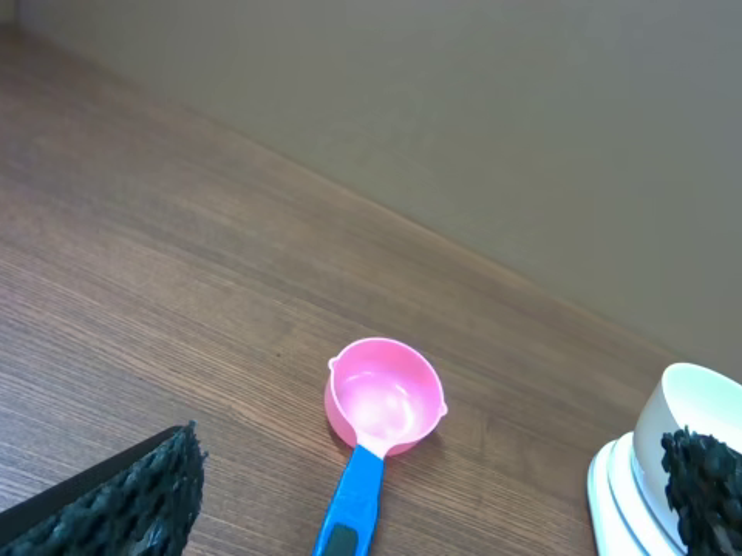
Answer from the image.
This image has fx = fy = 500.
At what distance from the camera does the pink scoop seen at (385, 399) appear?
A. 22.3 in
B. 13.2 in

B

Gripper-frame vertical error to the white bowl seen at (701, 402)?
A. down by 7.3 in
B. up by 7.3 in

A

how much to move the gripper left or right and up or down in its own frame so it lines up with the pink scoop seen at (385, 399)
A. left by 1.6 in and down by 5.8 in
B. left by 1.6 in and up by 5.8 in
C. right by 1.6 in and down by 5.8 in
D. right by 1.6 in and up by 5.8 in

A

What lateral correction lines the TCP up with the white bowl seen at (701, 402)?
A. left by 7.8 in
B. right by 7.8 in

B

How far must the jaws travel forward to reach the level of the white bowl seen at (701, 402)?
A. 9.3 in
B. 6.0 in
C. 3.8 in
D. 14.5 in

A

